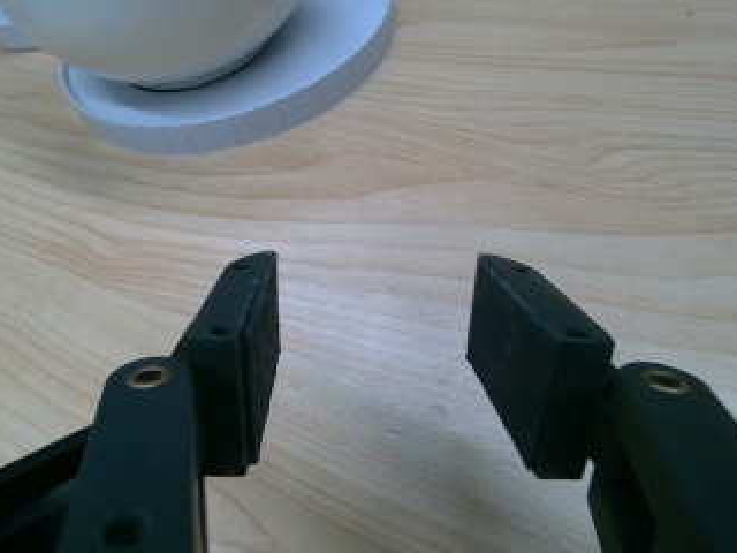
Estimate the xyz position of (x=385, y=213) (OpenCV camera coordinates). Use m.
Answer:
(0.006, -0.022, 0.177)

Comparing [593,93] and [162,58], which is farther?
[593,93]

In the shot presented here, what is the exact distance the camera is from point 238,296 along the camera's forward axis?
8.6 centimetres

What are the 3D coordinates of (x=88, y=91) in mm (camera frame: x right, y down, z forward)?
(-131, -87, 224)

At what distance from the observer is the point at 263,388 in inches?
3.39

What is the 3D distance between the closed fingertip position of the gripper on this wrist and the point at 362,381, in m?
0.04

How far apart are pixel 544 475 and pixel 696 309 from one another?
0.09 metres

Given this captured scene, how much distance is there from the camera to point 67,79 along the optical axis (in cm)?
23.2

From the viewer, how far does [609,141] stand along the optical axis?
0.606 feet

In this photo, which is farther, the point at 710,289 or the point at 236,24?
the point at 236,24

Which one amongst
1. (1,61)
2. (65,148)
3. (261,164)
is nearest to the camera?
(261,164)

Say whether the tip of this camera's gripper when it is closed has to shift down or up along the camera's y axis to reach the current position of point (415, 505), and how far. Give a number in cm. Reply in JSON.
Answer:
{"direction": "down", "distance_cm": 5.0}

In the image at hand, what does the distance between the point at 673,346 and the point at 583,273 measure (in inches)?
1.20

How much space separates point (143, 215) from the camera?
19.1 cm

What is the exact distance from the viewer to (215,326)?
7.6 cm

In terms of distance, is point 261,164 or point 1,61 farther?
point 1,61

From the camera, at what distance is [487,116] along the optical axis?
200mm

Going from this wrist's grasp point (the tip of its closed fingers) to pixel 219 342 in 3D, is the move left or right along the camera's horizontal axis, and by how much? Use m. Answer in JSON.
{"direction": "left", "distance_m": 0.023}

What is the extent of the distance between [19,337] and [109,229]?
0.165 ft

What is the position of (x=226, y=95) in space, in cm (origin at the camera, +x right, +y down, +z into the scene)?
(-5.9, -7.6, 20.5)

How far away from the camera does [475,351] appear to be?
0.11 metres

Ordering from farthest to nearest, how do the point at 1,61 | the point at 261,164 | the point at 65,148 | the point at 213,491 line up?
the point at 1,61 > the point at 65,148 > the point at 261,164 > the point at 213,491

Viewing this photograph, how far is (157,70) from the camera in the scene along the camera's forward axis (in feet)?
0.61

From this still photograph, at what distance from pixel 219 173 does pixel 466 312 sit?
11.4cm

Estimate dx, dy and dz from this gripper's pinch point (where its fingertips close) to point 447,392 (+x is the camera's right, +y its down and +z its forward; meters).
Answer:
(0.020, 0.025, 0.026)

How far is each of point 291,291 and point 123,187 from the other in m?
0.10

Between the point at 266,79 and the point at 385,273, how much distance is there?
4.15 inches
